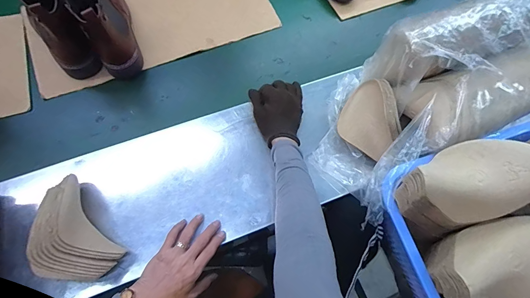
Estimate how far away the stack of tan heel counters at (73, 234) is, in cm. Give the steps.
Endpoints: (47, 190), (104, 274)
Real span ≈ 14.7 cm
Span in pixels = √((104 - 47)² + (274 - 190)²) = 102 px
Focal length ≈ 310 px
Distance = focal length · real span / span in pixels = 310 · 14.7 / 102 = 44.7 cm
